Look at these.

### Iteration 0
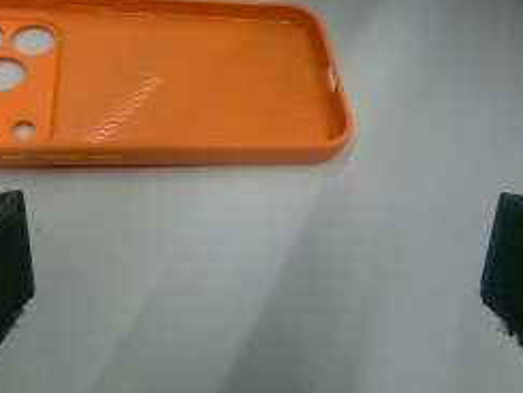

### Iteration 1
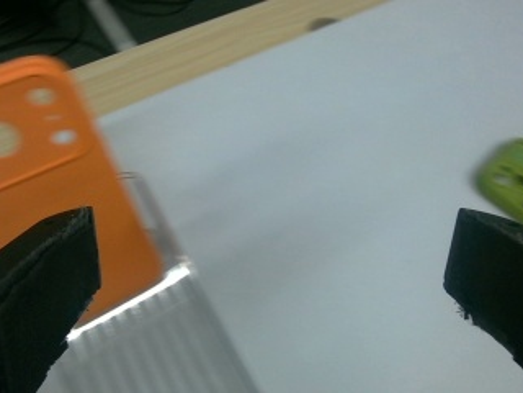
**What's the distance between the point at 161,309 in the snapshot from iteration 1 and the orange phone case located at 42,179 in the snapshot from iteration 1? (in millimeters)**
120

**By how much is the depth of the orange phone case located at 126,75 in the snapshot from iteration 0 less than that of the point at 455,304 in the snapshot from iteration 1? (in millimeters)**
86

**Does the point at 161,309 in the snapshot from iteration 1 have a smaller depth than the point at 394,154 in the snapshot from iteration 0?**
no

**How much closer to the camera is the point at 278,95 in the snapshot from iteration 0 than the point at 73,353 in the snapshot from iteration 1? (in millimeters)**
34

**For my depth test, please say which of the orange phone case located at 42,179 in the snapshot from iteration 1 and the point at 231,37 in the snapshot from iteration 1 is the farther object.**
point at 231,37 in the snapshot from iteration 1

